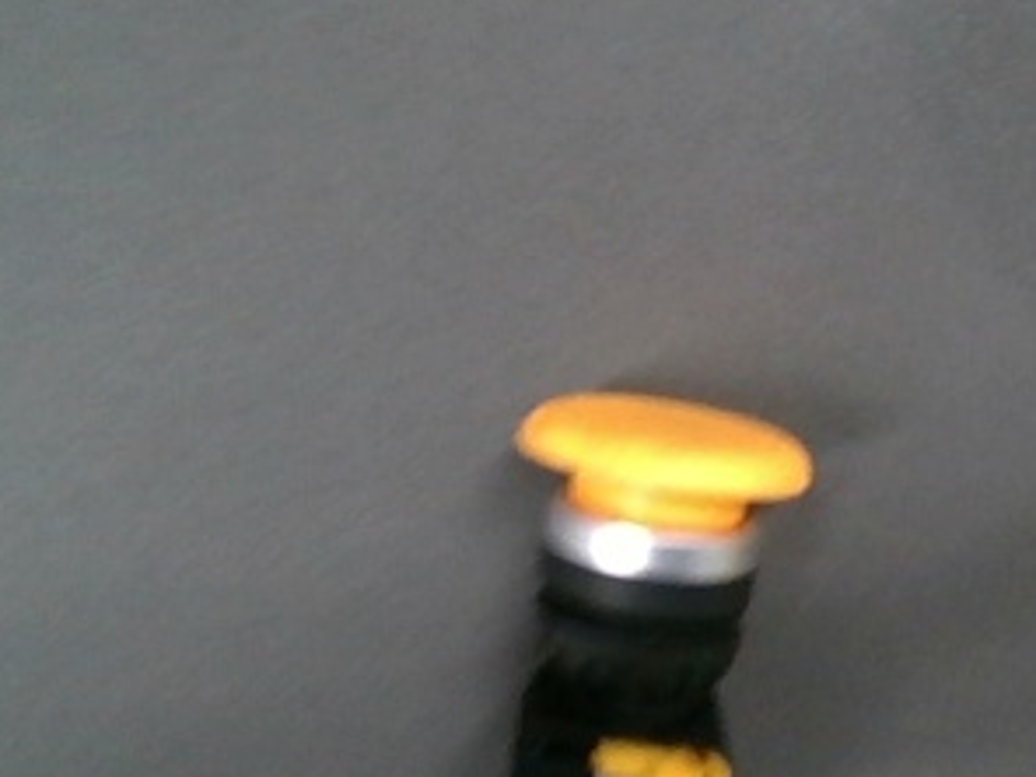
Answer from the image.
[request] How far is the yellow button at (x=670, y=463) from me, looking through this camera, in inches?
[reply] 6.8 in.
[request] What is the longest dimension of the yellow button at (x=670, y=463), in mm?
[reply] 38 mm.
